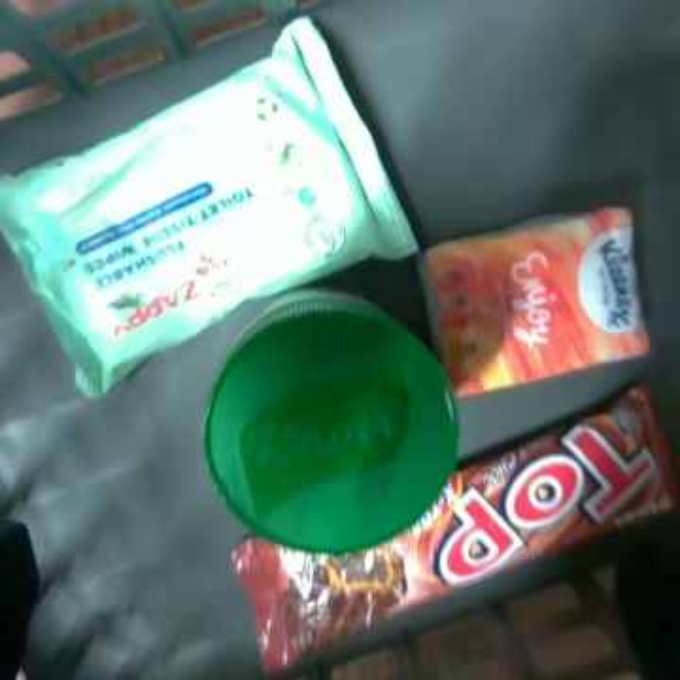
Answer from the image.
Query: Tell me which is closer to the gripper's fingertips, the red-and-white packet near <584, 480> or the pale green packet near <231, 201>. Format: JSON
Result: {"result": "pale green packet"}
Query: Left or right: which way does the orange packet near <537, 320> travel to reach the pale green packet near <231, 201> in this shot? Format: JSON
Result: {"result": "left"}
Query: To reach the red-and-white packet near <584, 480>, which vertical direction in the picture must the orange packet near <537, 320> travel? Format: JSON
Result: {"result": "down"}
